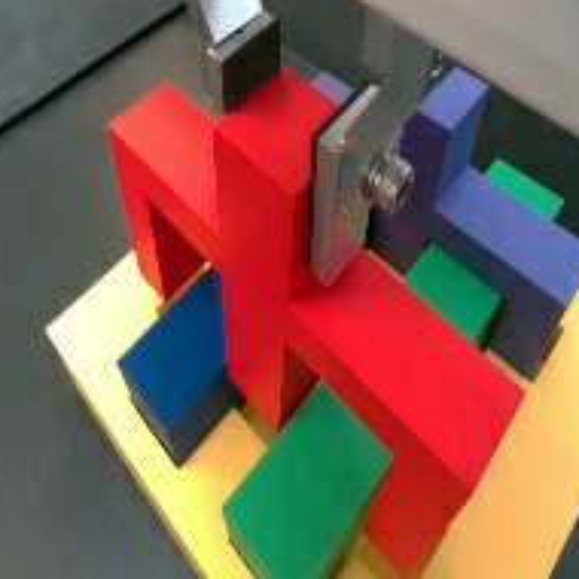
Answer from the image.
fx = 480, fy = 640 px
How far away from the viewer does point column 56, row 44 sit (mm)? 432mm from the camera.
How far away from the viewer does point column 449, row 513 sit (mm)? 137mm from the camera.
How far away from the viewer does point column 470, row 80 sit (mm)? 214mm from the camera.
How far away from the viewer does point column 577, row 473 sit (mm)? 206mm from the camera.
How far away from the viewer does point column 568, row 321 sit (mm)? 244mm from the camera.
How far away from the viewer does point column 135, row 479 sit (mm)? 260mm from the camera.
